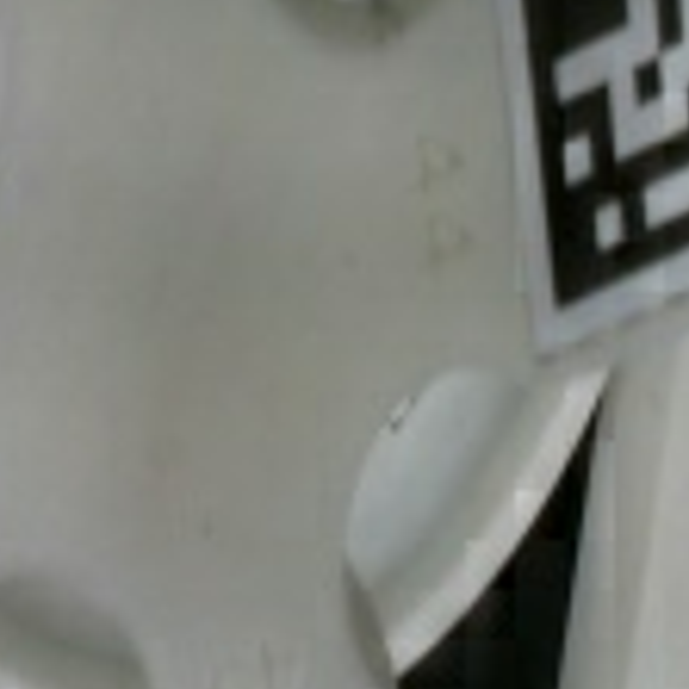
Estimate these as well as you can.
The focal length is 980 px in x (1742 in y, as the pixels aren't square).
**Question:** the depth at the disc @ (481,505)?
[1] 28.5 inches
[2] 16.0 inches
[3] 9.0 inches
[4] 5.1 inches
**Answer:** [3]

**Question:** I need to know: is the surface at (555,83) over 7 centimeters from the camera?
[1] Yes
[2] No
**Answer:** [1]

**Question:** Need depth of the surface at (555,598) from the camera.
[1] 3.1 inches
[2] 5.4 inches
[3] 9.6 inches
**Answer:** [3]

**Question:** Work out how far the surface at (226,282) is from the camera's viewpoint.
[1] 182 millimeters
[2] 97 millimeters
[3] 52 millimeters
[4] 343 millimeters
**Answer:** [2]

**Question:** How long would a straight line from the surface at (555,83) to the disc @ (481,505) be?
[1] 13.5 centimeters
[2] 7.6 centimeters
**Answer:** [1]

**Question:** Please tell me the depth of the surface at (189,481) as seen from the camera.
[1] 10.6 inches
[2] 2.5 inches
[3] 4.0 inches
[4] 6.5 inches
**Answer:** [3]

